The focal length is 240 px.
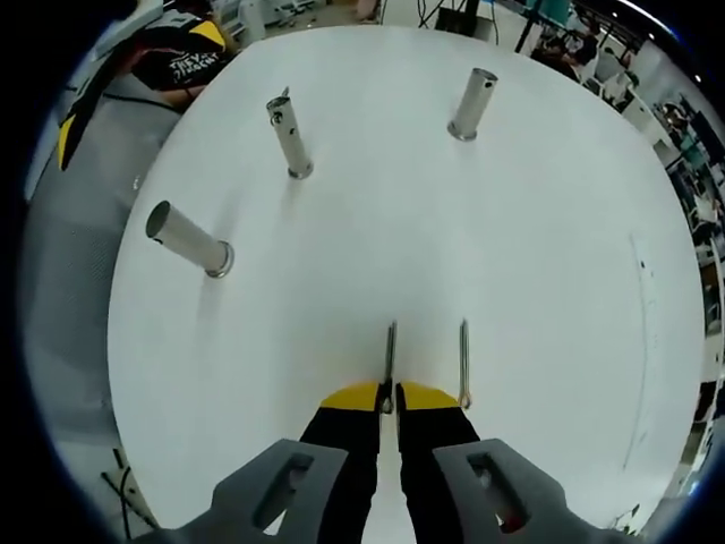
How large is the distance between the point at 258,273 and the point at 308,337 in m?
0.051

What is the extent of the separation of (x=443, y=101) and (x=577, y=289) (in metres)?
0.210

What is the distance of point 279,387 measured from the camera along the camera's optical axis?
0.390 ft

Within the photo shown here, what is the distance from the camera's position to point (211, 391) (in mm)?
115

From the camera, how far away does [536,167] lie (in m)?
0.167

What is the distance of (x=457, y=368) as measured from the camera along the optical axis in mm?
124

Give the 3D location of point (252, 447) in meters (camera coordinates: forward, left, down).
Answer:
(0.107, 0.079, 0.107)

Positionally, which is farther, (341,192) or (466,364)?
(341,192)

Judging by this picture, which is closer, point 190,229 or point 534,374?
point 190,229

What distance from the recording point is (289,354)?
0.407ft

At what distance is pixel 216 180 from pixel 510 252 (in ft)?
0.761

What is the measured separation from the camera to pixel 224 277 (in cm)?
13.4

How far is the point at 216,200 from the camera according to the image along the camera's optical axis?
14.9 centimetres

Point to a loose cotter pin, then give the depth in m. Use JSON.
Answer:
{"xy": [465, 356], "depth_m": 0.126}

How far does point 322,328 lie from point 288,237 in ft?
0.199

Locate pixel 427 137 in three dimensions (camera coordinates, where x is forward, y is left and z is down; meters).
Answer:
(0.168, -0.040, -0.113)

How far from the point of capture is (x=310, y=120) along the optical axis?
0.563ft
